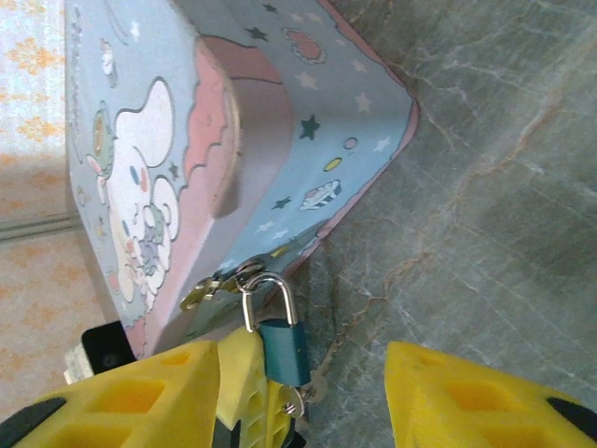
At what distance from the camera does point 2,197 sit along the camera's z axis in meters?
0.684

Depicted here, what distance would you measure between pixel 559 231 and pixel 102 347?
0.720 ft

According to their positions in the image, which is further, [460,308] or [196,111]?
[460,308]

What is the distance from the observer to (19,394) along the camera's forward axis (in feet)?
2.113

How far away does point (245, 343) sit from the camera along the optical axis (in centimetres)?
15.8

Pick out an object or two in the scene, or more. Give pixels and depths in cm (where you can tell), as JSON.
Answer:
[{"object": "padlock", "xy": [283, 352], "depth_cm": 15.2}, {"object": "table", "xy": [485, 187], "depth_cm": 11.3}, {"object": "key", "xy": [312, 392]}]

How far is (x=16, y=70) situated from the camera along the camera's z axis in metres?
0.493

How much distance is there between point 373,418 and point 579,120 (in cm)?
15.0

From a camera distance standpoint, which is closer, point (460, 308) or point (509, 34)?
point (509, 34)

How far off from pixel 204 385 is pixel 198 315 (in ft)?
0.272

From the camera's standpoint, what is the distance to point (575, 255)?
98mm

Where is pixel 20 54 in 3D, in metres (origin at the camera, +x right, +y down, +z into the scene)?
(-0.373, -0.220, 0.478)

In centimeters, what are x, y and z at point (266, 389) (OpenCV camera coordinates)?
(-1.6, 7.5, 16.2)

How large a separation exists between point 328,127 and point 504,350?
0.093m

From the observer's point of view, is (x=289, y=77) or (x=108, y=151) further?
(x=108, y=151)

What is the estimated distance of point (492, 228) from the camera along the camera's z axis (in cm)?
11.4

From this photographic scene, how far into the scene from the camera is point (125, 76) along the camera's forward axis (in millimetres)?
117

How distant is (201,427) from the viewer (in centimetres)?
7.9
